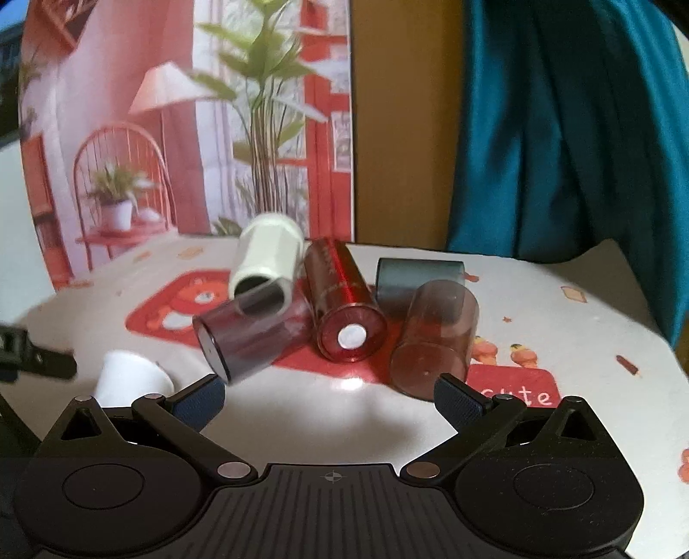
In terms of distance to the camera, which is greater: the blue curtain at (560, 129) or the red metallic cup at (345, 305)? The blue curtain lies farther out.
Which one is deeper in the image, the point at (268, 330) or the cream cup at (267, 262)? That would be the cream cup at (267, 262).
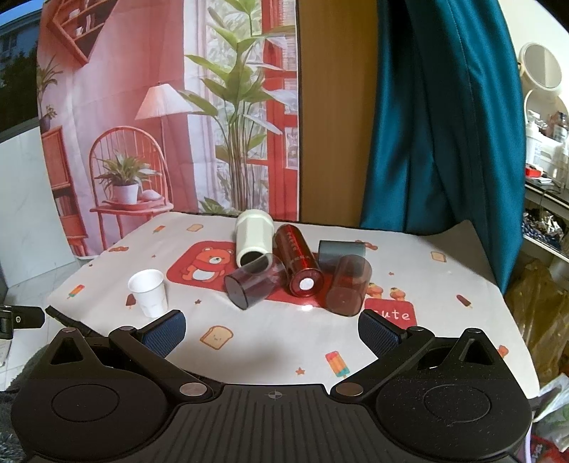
In terms of distance to the camera, which is greater: the brown tinted cup at (349, 285) or the grey cup at (341, 250)? The grey cup lies farther out.
Which one is deeper in the image, the teal curtain at (441, 114) or the point at (309, 448)? That would be the teal curtain at (441, 114).
